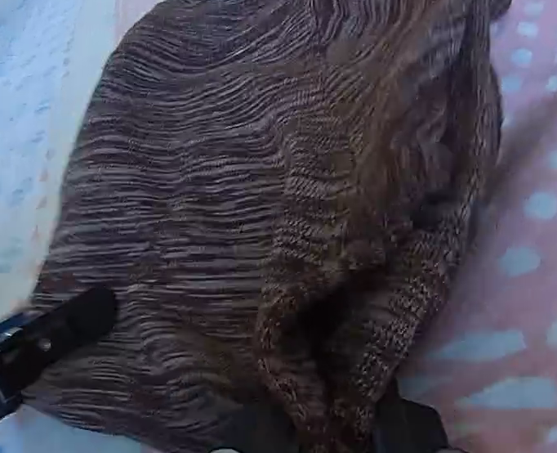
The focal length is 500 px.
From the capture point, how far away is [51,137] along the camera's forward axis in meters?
0.382

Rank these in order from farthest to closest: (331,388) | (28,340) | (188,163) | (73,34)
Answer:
1. (73,34)
2. (188,163)
3. (28,340)
4. (331,388)

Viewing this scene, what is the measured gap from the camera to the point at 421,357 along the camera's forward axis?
0.119 meters

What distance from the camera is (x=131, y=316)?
16.9cm

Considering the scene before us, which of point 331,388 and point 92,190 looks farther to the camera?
point 92,190

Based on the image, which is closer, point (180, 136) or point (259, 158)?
point (259, 158)

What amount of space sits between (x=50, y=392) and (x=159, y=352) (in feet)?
0.186

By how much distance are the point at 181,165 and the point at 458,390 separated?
0.132 meters

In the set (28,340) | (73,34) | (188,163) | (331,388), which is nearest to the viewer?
(331,388)

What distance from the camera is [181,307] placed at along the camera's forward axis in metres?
0.159

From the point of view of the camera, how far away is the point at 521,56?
0.179 meters

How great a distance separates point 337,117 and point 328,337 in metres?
0.078

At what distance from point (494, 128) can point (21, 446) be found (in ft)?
0.761

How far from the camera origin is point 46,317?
0.164m

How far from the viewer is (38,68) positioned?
549mm

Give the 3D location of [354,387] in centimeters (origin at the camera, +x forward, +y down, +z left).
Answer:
(10.0, 3.4, -1.5)

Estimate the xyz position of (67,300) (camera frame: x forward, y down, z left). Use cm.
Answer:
(17.1, 2.7, 7.8)

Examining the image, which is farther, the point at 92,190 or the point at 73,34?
the point at 73,34

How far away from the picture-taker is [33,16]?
2.883 ft

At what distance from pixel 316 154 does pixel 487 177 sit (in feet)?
0.171

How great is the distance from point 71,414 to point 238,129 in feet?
0.408

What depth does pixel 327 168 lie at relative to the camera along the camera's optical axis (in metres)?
0.146

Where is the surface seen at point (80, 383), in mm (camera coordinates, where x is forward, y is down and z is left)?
(165, 55, 72)
